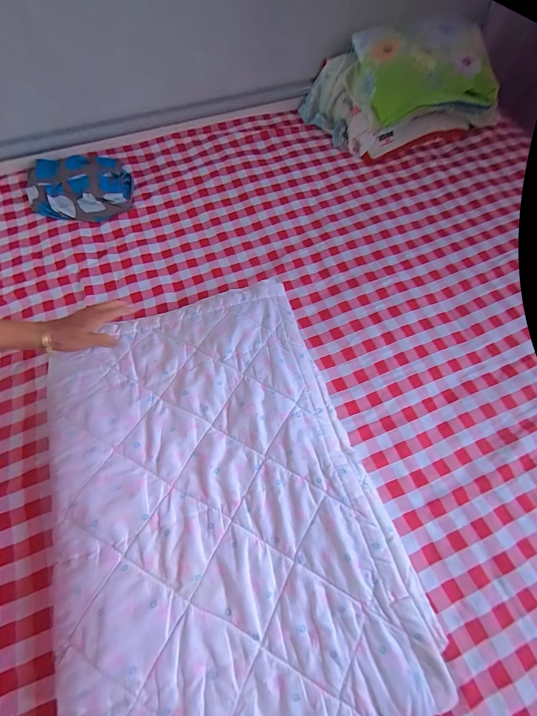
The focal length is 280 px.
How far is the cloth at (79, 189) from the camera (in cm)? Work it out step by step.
Edges: (27, 183), (133, 192)
Actual span ~ 28.6 cm
Span in the image = sqrt((133 - 27)**2 + (192 - 183)**2) = 106 px
Distance = focal length * actual span / span in the image = 280 * 28.6 / 106 = 75.5 cm
